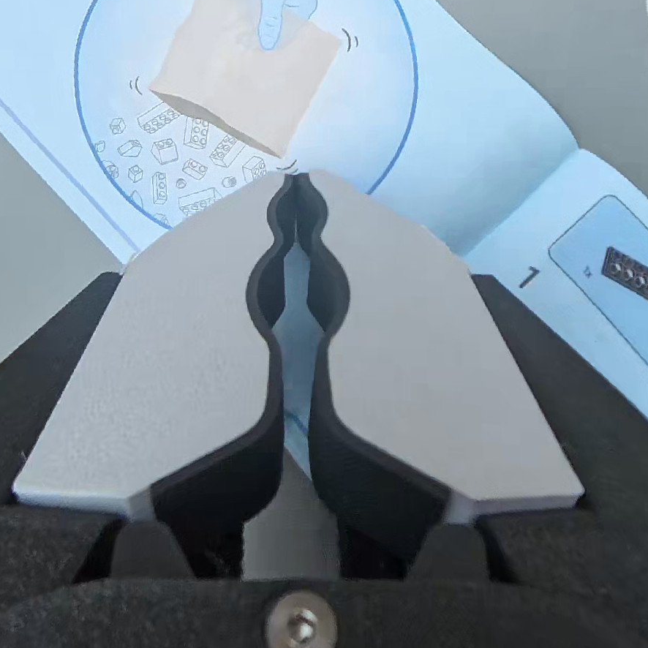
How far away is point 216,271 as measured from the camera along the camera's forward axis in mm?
94

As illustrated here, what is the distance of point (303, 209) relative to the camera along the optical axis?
117 mm

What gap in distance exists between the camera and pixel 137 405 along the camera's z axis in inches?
2.95

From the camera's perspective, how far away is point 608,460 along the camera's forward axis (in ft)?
0.240

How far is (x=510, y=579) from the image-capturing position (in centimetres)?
6.4

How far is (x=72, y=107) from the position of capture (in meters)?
0.136

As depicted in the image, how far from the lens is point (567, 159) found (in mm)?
143
